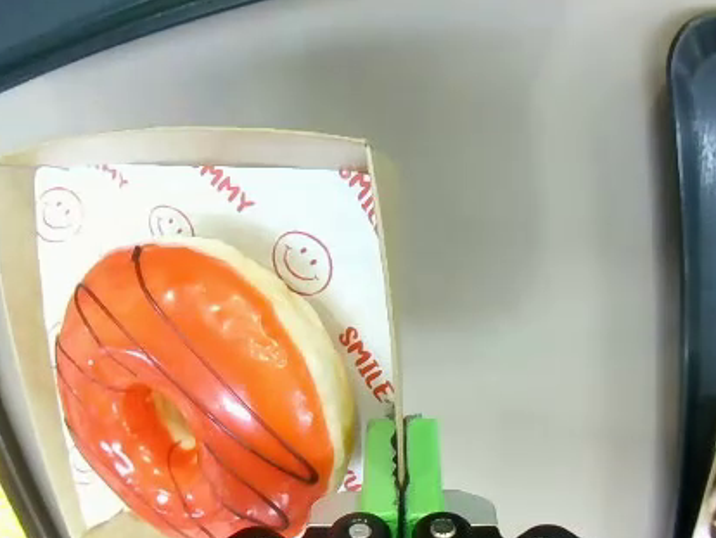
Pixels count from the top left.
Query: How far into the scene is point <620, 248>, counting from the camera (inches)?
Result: Approximately 12.3 in.
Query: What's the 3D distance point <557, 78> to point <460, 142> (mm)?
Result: Just about 60 mm.
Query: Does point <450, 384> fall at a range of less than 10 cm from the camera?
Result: Nope
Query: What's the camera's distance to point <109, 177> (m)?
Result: About 0.159 m.
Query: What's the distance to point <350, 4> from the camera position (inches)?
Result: About 12.2 in from the camera.
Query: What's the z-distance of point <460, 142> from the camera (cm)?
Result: Roughly 31.7 cm.
